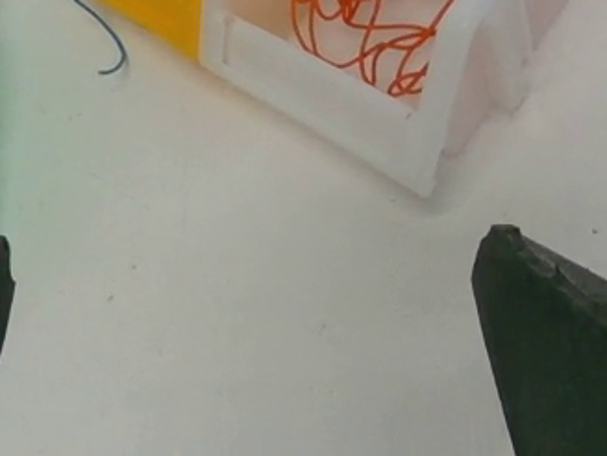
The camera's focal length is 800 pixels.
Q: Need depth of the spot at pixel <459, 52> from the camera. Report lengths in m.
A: 0.256 m
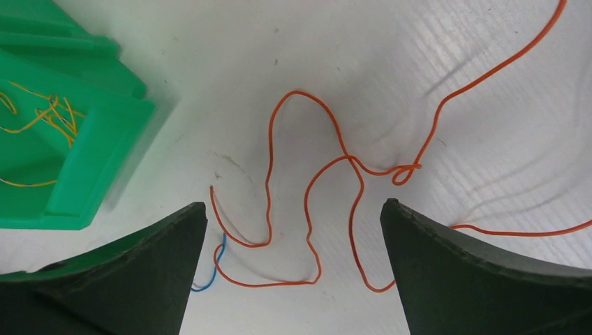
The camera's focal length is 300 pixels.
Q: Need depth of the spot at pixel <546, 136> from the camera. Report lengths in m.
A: 0.148 m
